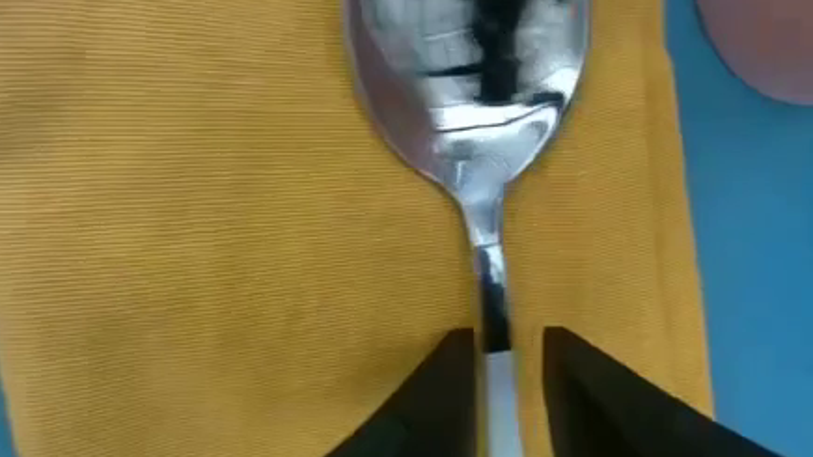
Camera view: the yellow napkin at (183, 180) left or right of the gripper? Left
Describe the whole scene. A shiny metal spoon lies on a yellow-orange ribbed cloth, which rests on a blue surface. Two dark gripper fingers reach in from the bottom, on either side of the spoon's handle. Part of a rounded pinkish object shows in the top right corner.
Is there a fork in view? No, there's no fork.
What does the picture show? A close-up of a gripper's dark fingers on either side of the handle of a metal spoon on a yellow-orange cloth.
